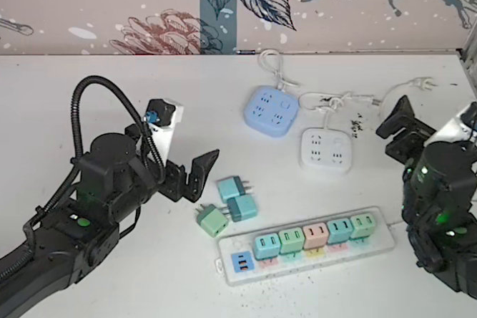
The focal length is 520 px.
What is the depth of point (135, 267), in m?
0.904
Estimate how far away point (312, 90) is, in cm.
116.1
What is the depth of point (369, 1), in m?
1.174
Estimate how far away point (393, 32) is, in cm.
123.1
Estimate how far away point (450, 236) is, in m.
0.647
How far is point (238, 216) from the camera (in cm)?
95.0
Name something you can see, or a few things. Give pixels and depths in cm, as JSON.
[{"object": "blue square power socket", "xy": [268, 109], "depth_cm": 108.9}, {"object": "blue socket white cable", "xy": [279, 80], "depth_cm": 116.5}]
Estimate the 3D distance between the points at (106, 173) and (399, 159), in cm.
44.4
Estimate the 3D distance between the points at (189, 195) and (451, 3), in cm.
79.9
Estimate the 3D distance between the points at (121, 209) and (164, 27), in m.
0.630
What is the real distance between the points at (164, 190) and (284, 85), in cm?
48.7
